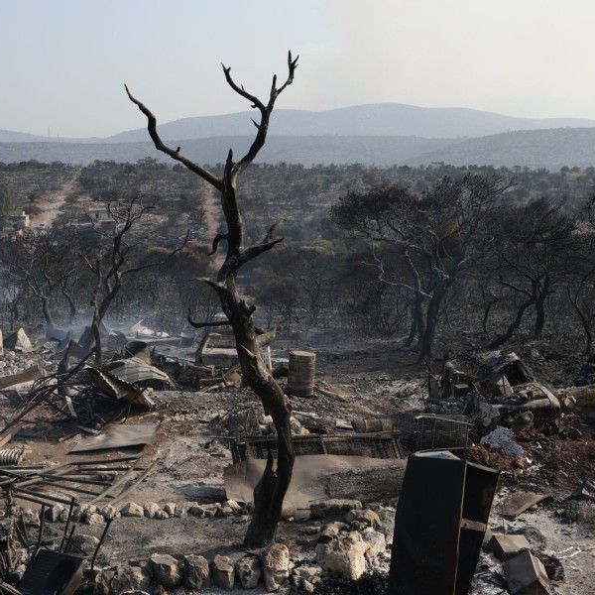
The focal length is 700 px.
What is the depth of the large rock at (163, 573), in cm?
626.2
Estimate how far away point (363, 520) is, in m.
7.504
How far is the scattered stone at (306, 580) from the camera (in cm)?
625.4
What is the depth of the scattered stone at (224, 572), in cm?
628.1
